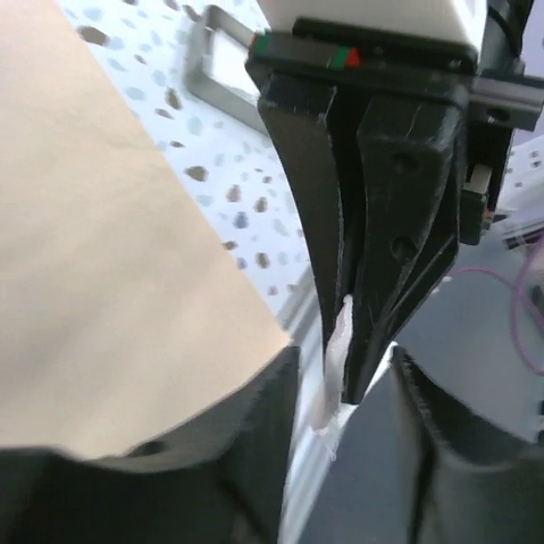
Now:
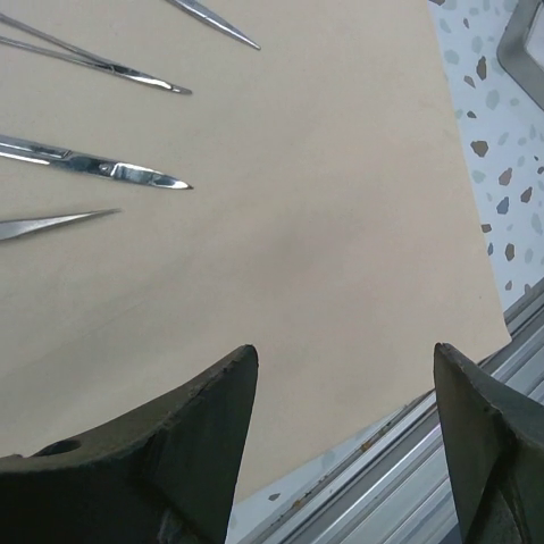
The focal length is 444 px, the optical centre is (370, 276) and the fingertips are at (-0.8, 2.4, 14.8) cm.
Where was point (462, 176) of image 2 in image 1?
[188, 203]
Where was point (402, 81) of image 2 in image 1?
[84, 126]
